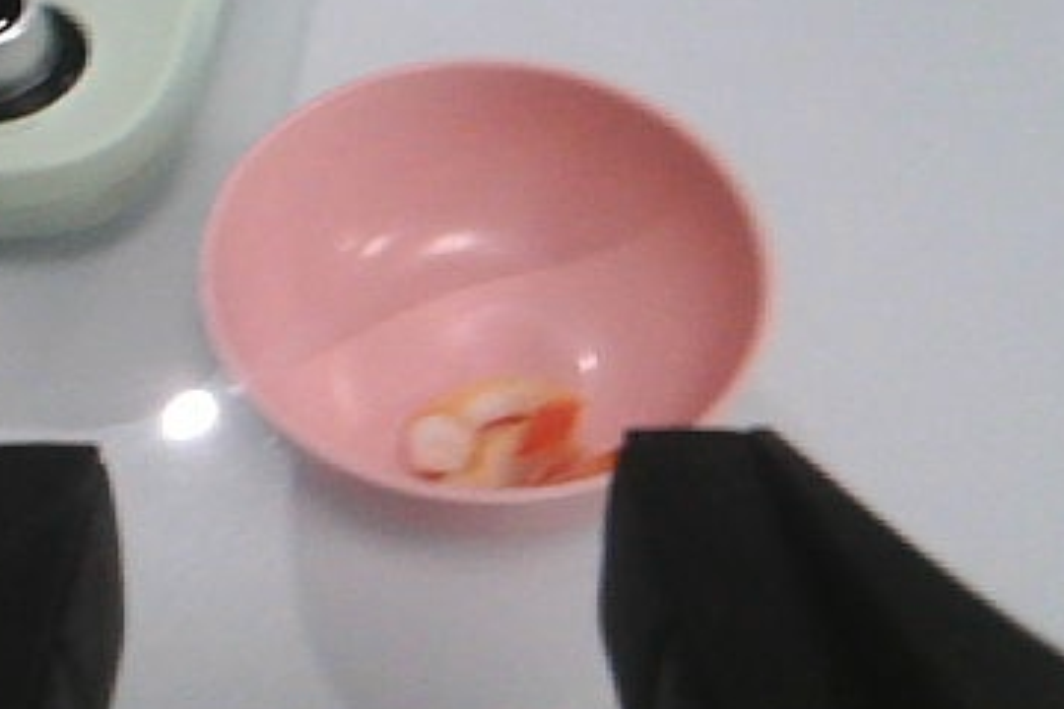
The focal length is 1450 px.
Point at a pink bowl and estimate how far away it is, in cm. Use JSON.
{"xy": [456, 225], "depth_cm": 38.7}
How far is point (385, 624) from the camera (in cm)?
33.7
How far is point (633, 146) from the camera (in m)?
0.366
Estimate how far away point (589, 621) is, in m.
0.333
